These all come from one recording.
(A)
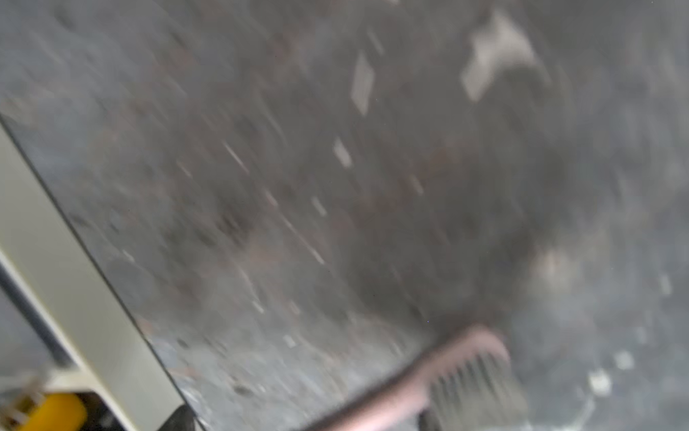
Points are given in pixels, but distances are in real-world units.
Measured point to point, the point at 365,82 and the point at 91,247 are 93 mm apart.
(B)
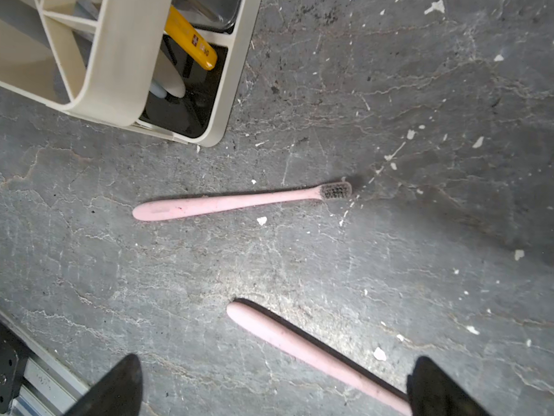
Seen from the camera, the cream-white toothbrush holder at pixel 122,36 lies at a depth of 138 mm.
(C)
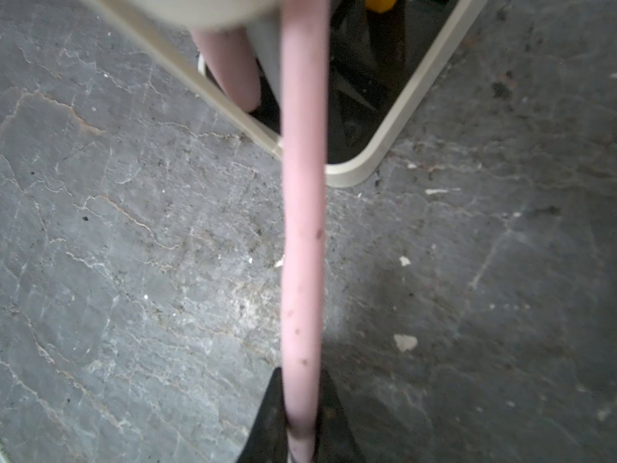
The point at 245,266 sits 114 mm from the camera.
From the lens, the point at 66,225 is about 147 mm away.
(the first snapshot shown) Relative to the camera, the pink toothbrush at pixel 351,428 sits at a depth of 107 mm.
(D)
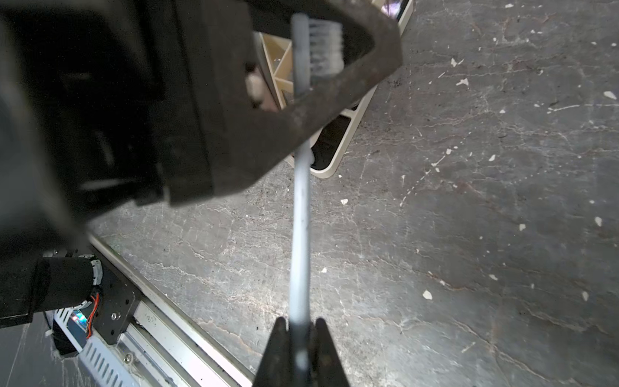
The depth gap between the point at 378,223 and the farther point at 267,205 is 43 mm.
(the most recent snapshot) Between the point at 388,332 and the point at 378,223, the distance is 94 mm.
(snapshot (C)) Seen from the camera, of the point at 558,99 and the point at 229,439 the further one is the point at 229,439.
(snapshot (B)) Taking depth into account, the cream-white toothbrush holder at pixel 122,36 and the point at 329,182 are 139 mm apart.
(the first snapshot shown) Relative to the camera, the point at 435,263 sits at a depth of 78 mm.
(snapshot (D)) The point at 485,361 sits 209 mm from the camera.
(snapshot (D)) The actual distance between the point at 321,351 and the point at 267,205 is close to 232 mm.
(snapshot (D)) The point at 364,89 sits 82 mm from the camera.
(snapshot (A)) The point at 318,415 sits 109 mm from the camera.
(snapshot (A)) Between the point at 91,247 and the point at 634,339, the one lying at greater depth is the point at 91,247.
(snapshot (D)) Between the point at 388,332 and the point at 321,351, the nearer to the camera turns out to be the point at 321,351.
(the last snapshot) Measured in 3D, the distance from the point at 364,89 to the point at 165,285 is 345 mm.
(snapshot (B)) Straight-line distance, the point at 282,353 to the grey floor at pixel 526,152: 192 mm.
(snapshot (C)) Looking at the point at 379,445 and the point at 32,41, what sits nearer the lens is the point at 379,445.
